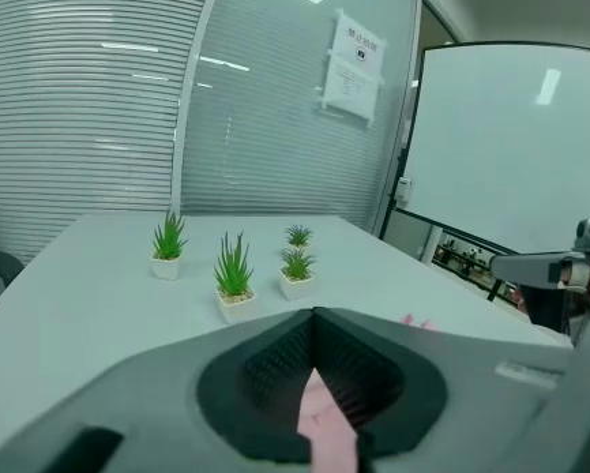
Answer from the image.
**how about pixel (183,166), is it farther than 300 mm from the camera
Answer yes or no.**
Yes.

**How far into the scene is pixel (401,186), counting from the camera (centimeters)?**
I'd say 90.2 cm.

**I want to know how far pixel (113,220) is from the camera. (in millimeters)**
Roughly 520 mm.

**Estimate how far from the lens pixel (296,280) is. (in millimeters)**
I'd estimate 368 mm.

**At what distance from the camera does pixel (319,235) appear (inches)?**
27.5 in from the camera.

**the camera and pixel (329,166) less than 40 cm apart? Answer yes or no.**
No.

